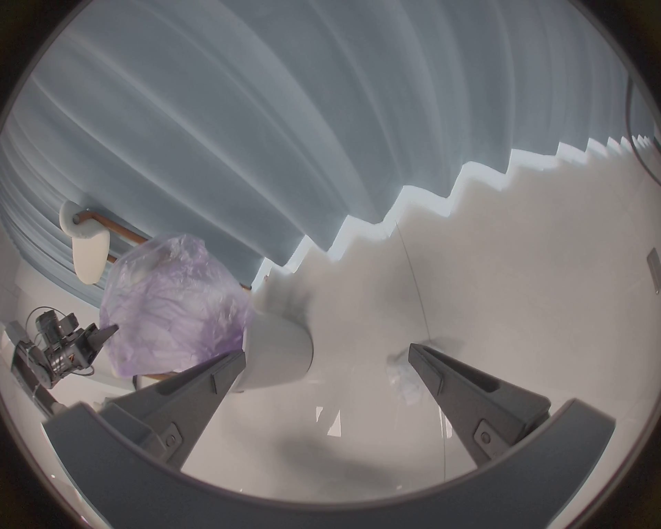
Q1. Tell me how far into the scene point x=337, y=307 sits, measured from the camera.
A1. The estimated depth of point x=337, y=307 from the camera is 18.9 in.

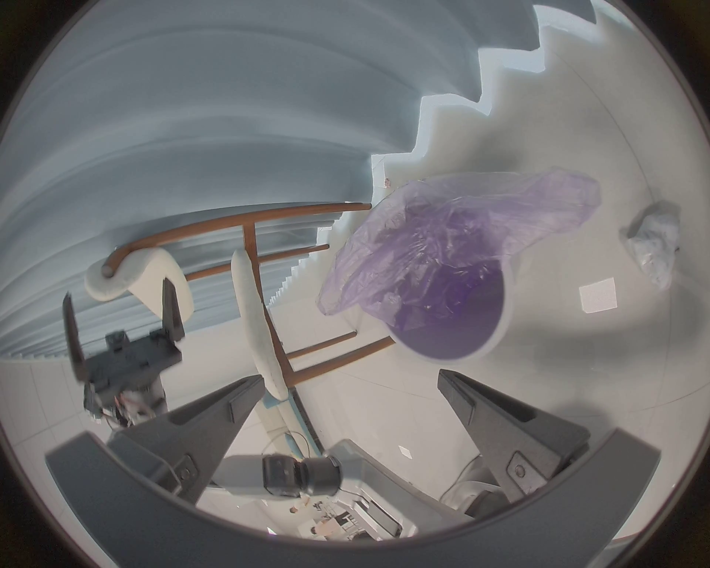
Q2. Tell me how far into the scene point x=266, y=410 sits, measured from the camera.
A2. The estimated depth of point x=266, y=410 from the camera is 102.7 in.

